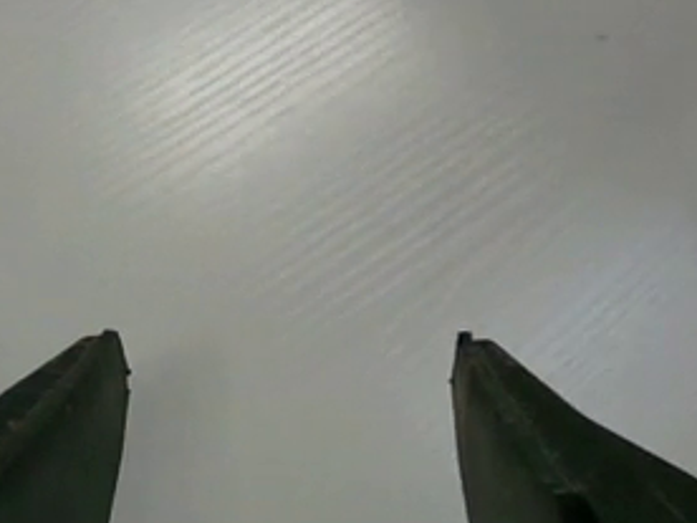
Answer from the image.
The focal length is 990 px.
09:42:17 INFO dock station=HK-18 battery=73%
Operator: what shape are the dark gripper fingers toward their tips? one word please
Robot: tapered
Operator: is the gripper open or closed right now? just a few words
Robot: it's open
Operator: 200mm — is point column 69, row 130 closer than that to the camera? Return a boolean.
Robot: False
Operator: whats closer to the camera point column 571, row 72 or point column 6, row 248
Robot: Point column 6, row 248, by the look of it.
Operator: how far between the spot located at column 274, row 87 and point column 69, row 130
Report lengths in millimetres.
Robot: I'd say 55mm.
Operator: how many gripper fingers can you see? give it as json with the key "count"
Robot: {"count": 2}
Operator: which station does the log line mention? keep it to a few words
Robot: station HK-18
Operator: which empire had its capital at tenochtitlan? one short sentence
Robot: the aztec empire had its capital at tenochtitlan.
